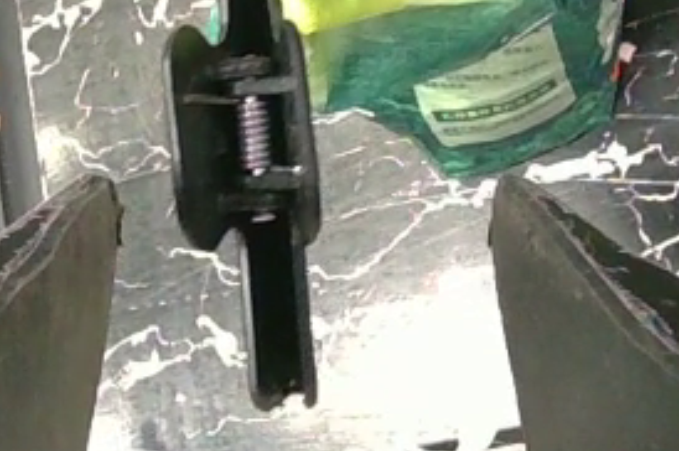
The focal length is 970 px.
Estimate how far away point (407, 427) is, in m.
0.346
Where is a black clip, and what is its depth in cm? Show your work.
Position in the image: (246, 177)
Edge pixels: (173, 142), (309, 133)
Size in pixels = √((309 − 173)² + (142 − 133)²) = 136 px
Actual size ≈ 2.2 cm
Depth = focal length × actual size ÷ size in pixels = 970 × 2.2 ÷ 136 = 15.7 cm
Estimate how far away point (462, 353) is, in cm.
34.1
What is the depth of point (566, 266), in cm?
10.6
